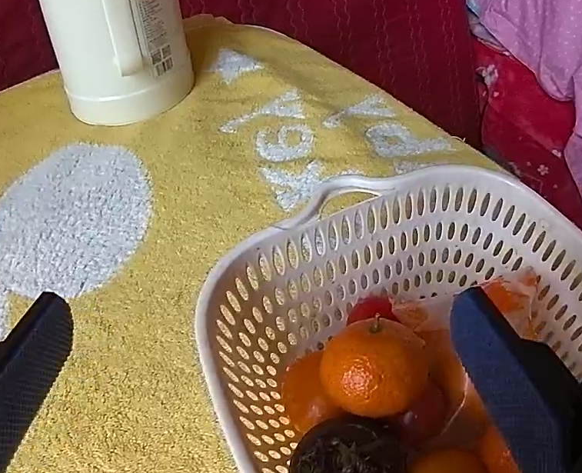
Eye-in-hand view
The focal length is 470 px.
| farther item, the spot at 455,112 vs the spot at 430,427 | the spot at 455,112 |
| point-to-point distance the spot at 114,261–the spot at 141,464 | 0.132 metres |
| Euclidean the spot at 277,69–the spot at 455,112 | 0.897 metres |
